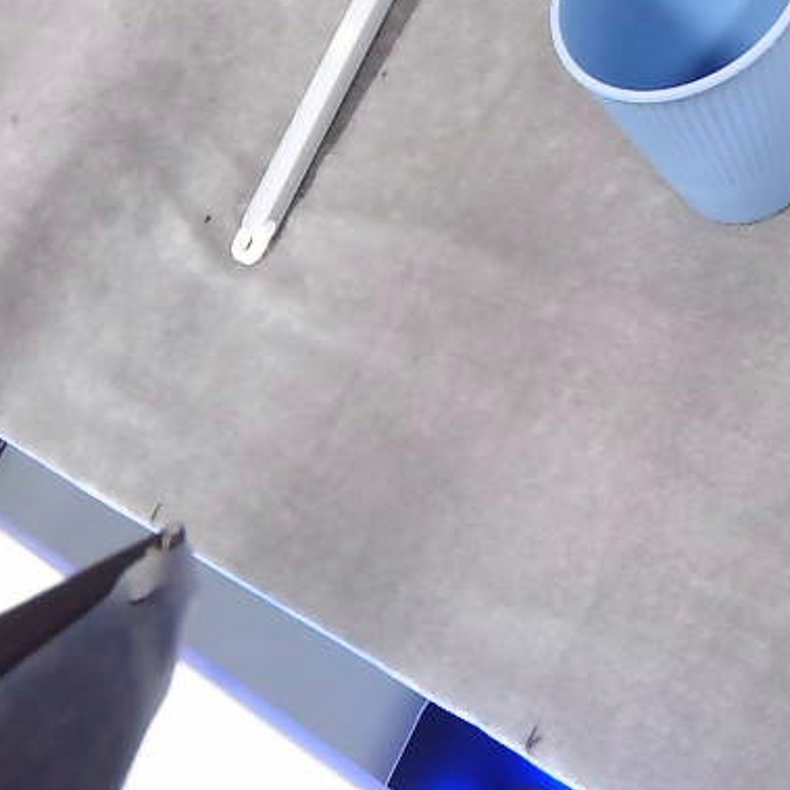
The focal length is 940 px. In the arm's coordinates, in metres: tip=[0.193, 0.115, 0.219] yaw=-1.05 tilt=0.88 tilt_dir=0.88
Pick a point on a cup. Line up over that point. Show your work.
Cup: pixel (682, 7)
Spot straight below the gripper: (759, 701)
Offset right in the image ~ 0.006 m (as if seen from straight overhead; perspective puts the point's pixel left of the landing spot)
Offset up in the image ~ 0.235 m
Image right, in the arm's axes = (cos(yaw), sin(yaw)) = (cos(-1.05), sin(-1.05)) = (0.498, -0.867)
Image up, in the arm's axes = (-sin(yaw), cos(yaw)) = (0.867, 0.498)
Move = offset right * image right + offset up * image up = 0.006 * (0.498, -0.867) + 0.235 * (0.867, 0.498) = (0.207, 0.112) m
Target = tip + move = (0.193, 0.115) + (0.207, 0.112) = (0.400, 0.227) m
Length of the move = sqrt(0.207**2 + 0.112**2) = 0.235 m
Already lined up (within 0.02 m)? 0.235 >= 0.02, so no
